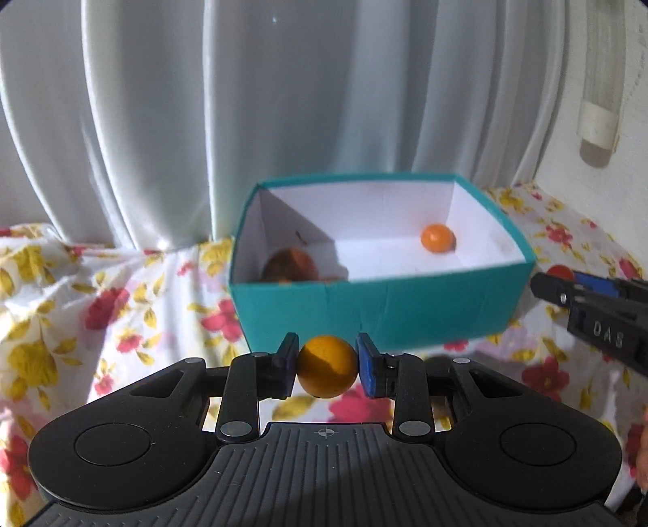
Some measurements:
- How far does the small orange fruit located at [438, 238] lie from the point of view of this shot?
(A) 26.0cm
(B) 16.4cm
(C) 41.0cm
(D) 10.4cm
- (C)
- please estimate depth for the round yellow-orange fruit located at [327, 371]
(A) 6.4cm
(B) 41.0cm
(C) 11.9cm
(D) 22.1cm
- (C)
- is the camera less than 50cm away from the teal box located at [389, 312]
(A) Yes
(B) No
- (A)
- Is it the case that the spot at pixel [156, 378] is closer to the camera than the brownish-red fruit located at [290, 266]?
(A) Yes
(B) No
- (A)
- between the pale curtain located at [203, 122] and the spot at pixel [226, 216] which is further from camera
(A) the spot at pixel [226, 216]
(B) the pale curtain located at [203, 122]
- (A)
